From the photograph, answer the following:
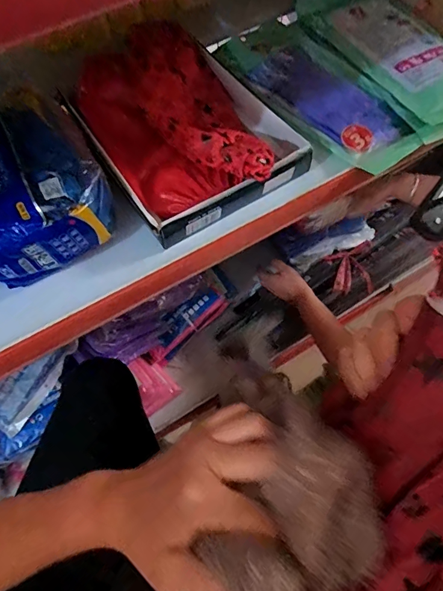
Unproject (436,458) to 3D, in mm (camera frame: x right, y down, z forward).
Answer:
(116, 88, 225)

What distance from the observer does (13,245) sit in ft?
1.52

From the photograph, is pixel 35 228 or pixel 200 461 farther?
pixel 35 228

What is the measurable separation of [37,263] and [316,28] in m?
0.69

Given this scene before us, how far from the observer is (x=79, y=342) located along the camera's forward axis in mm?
770

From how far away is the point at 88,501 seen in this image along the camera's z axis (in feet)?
0.90

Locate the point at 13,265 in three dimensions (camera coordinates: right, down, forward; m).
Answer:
(-0.242, -0.035, 0.486)

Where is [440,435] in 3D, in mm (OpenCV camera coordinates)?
(119, 76, 226)

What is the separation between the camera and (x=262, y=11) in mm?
799

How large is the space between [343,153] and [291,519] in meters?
0.54

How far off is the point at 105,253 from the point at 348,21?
0.63m

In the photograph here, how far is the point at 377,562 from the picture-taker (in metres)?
0.22

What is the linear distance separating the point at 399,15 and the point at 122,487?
0.86 m

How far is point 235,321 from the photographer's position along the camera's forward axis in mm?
1042

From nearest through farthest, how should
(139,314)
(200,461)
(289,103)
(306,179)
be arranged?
(200,461) → (306,179) → (289,103) → (139,314)

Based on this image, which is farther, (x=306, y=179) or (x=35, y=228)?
(x=306, y=179)

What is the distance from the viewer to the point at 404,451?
0.771 feet

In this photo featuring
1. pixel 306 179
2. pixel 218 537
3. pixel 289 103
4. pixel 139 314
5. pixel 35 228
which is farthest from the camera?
pixel 139 314

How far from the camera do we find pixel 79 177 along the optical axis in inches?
19.36

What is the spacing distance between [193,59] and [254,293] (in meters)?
0.55

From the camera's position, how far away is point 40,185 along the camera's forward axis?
0.47 m

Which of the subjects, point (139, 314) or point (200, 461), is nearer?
point (200, 461)

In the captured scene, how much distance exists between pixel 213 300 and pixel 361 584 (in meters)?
0.76
